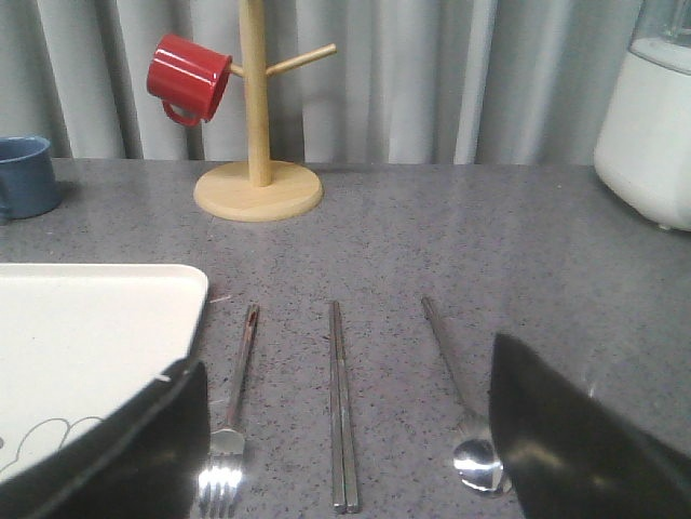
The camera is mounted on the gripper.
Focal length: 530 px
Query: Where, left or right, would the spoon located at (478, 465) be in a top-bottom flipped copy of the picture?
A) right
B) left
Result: A)
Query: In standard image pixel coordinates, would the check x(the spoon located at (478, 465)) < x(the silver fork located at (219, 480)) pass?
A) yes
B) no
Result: B)
